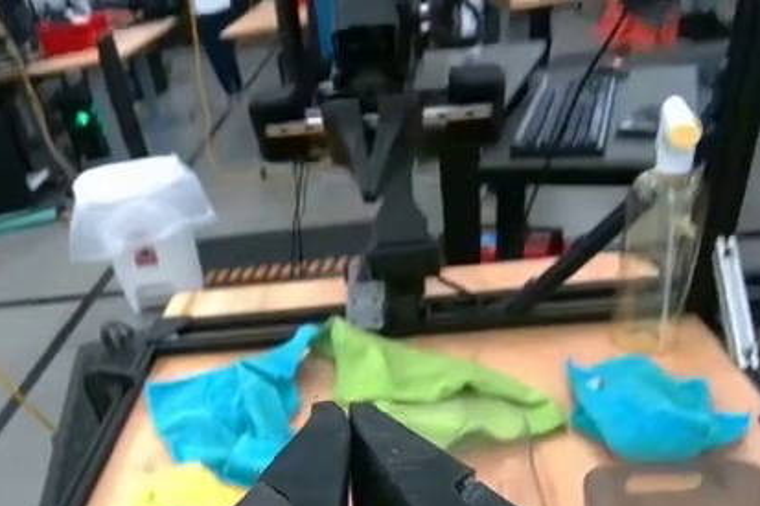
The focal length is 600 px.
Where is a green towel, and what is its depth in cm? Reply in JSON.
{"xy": [442, 394], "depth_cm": 70.3}
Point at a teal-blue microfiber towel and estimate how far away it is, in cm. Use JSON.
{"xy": [643, 411], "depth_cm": 57.8}
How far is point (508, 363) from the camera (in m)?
0.745
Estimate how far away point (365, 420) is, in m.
0.100
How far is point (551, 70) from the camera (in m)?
1.452
